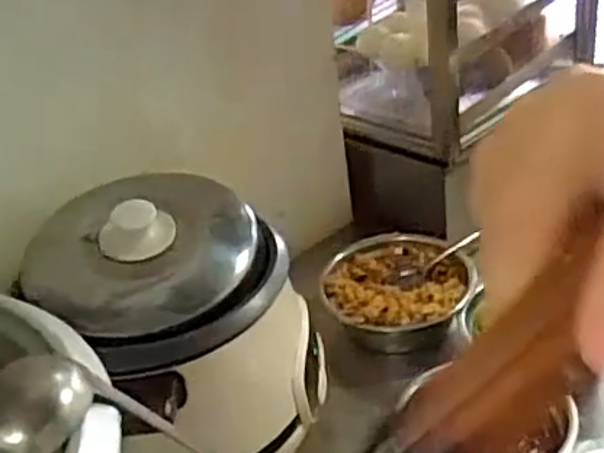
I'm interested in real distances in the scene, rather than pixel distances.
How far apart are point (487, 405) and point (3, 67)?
2.717 feet

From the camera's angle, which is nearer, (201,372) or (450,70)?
(201,372)

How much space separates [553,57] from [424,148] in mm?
263

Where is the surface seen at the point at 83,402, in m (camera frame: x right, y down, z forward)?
(-0.130, 0.105, 0.485)

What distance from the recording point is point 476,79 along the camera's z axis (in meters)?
1.072

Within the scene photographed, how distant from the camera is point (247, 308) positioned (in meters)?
0.661

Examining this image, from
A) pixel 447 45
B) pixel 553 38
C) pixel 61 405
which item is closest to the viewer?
pixel 61 405

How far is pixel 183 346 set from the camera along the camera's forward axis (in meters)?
0.635

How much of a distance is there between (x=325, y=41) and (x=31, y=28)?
1.435 ft

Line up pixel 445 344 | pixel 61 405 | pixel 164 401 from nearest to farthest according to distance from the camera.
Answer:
pixel 61 405
pixel 164 401
pixel 445 344

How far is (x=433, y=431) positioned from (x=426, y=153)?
91.8 cm

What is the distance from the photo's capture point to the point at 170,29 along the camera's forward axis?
1.065 metres

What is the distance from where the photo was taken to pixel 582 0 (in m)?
1.166

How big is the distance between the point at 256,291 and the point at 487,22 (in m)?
0.543

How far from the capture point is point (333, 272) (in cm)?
95.5

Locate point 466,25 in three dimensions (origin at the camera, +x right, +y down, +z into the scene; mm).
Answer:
(208, -253, 1019)

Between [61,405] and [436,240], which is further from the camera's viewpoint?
[436,240]

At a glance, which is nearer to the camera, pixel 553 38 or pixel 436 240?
pixel 436 240

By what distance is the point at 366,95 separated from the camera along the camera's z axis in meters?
1.197

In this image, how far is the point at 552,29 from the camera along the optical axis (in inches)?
45.41

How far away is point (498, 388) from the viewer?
7.62 inches

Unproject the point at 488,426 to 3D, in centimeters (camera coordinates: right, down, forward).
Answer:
(4.5, 4.8, 19.3)

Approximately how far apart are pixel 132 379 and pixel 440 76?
60.0cm
